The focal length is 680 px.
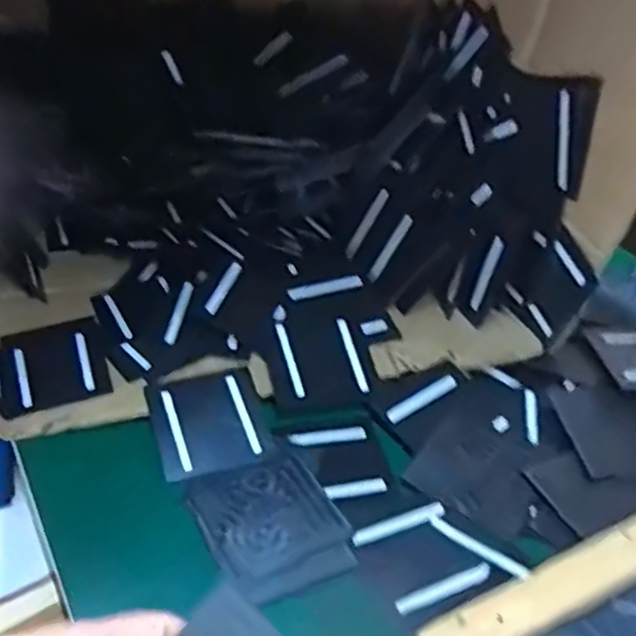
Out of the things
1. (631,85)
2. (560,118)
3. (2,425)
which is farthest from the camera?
(560,118)

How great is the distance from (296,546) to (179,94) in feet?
1.518

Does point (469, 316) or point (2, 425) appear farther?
point (469, 316)

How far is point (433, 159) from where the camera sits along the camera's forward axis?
2.012 feet

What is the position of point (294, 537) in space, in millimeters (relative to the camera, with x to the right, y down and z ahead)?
(-15, 136, 404)

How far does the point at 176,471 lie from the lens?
0.436 meters

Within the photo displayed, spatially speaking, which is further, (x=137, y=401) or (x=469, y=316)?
(x=469, y=316)

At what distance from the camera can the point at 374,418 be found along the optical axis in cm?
48.9

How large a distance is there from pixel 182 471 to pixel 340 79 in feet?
1.287

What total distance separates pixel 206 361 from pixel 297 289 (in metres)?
0.100

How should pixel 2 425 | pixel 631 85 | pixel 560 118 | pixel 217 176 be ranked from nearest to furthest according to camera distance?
pixel 2 425 → pixel 631 85 → pixel 560 118 → pixel 217 176

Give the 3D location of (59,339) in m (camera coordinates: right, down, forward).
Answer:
(-0.208, 0.018, 0.521)

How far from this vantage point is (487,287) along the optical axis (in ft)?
1.887

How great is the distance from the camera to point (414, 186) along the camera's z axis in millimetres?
613

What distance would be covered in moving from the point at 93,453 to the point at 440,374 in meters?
0.264

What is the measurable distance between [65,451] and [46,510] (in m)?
0.044

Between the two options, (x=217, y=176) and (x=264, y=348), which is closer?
(x=264, y=348)

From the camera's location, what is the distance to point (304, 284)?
56.7 centimetres

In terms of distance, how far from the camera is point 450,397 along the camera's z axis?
51.2 cm

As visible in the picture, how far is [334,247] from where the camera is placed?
0.635m

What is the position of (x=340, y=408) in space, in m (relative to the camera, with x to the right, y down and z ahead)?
(0.014, 0.068, 0.492)

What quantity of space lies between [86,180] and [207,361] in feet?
0.863

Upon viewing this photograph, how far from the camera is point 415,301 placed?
1.898 feet
